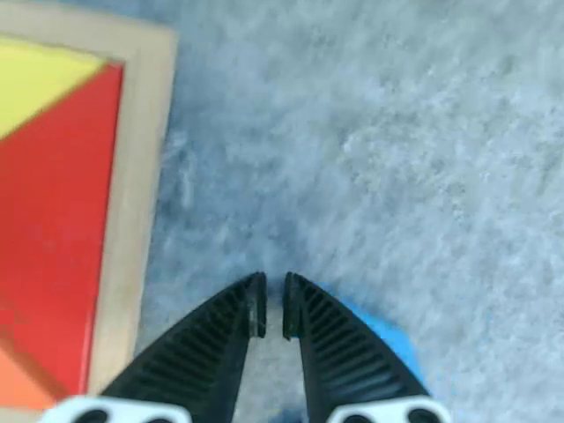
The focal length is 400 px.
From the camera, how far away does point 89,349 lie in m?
0.11

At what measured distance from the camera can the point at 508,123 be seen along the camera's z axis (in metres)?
0.11

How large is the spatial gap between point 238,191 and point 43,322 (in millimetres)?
62

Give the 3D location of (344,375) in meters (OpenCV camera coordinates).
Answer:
(0.011, 0.035, 0.085)

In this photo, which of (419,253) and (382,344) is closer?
(382,344)

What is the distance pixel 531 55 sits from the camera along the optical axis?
108 mm

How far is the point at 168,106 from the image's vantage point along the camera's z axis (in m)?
0.10

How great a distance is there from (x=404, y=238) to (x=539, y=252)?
1.65 inches

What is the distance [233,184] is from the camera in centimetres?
11.1

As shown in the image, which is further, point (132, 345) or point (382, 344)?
point (132, 345)

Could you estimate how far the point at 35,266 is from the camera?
0.338 ft

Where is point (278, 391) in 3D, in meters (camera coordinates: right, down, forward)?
(-0.004, 0.057, 0.126)

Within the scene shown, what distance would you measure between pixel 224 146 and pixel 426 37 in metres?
0.06

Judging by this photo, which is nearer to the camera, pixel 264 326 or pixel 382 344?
pixel 382 344

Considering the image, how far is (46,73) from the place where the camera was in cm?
9.4

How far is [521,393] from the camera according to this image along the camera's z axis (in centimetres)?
13.0

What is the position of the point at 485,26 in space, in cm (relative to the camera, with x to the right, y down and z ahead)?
(5.2, -4.9, 10.6)

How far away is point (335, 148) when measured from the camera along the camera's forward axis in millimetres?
111

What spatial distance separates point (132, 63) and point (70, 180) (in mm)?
33

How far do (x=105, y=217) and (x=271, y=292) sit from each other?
0.165 ft

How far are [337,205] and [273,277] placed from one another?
0.03m
